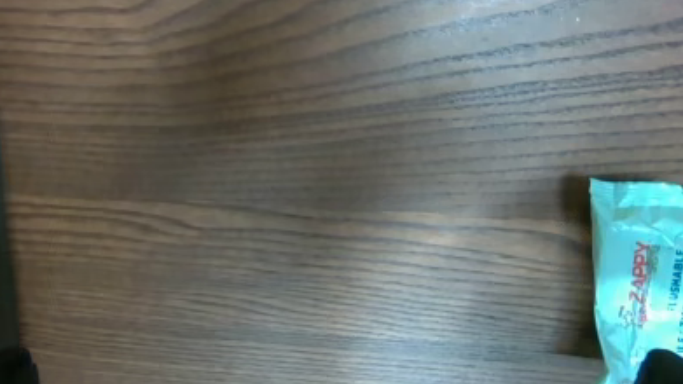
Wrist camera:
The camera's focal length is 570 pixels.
The horizontal offset in the image from the tool tip to the pale green wipes pack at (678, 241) is 0.159 metres to the right.
The pale green wipes pack lies ahead of the gripper tips, along the gripper axis, by 0.147 metres.
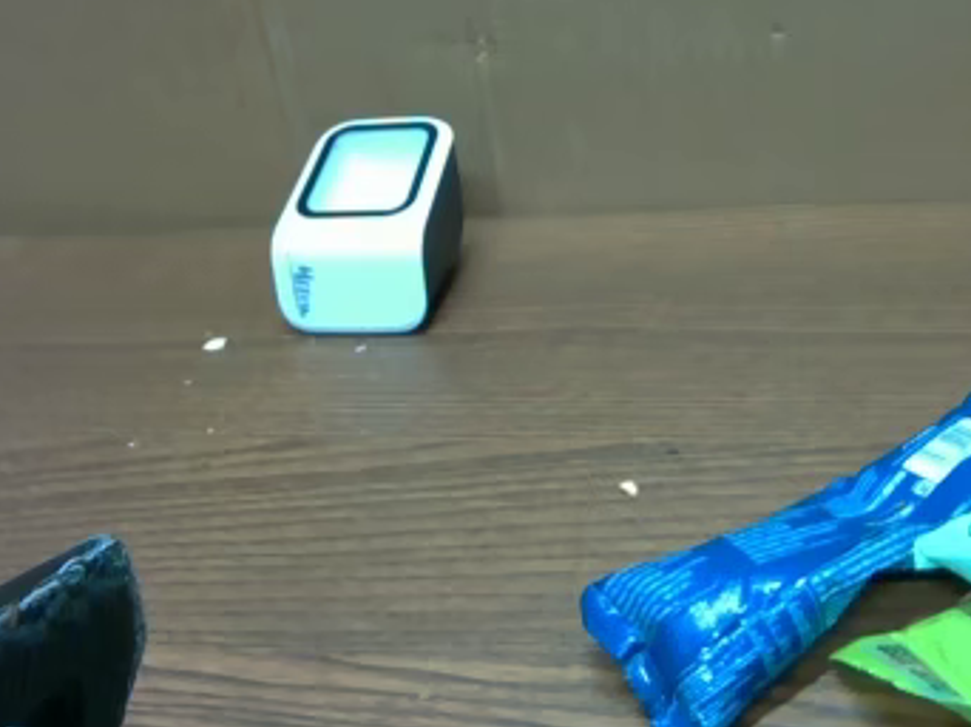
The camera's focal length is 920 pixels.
The horizontal offset in the image from the tool tip to the packet at (711, 614) is 0.040 metres to the right.
The packet at (711, 614) lies ahead of the gripper tips, along the gripper axis, by 0.138 metres.
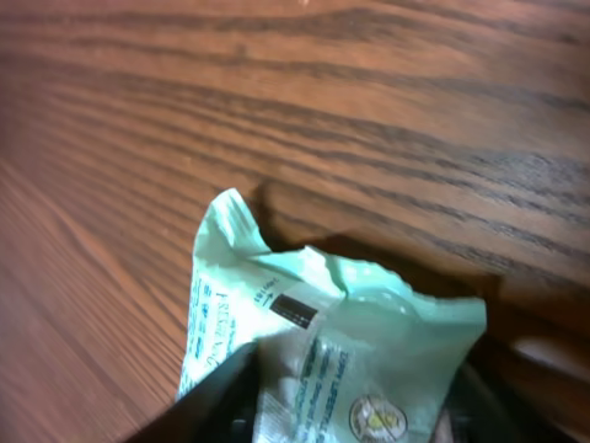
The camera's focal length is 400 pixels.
The horizontal offset in the image from the tool tip to the pale green wipes pack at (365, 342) is 0.003 metres to the right.
